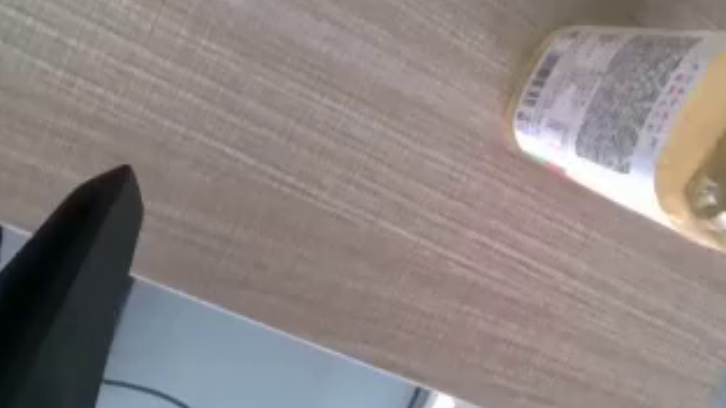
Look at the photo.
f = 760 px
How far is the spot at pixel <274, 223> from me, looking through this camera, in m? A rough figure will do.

0.32

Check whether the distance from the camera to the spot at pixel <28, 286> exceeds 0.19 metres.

no

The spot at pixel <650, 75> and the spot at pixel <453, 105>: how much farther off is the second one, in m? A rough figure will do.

0.09

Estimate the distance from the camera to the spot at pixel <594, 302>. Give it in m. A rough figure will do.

0.37

